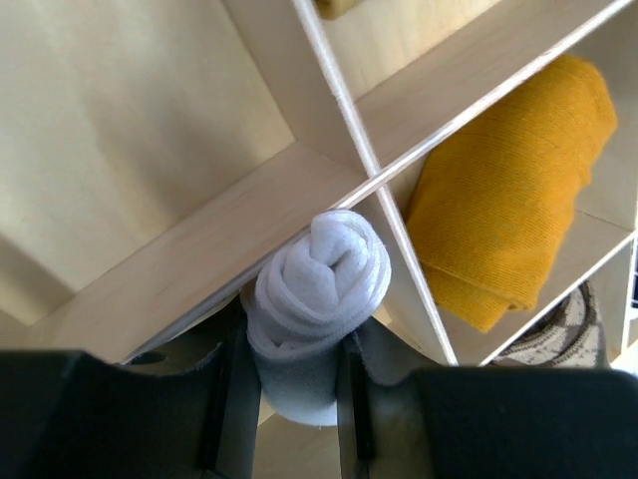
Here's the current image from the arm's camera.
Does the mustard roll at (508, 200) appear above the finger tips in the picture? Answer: yes
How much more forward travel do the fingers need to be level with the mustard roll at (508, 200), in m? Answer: 0.01m
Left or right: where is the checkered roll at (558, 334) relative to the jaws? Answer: right
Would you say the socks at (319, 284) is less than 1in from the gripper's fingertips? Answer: no
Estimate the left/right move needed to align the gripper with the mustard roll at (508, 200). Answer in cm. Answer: right: 7cm
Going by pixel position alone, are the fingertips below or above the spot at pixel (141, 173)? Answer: below
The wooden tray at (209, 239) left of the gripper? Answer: yes
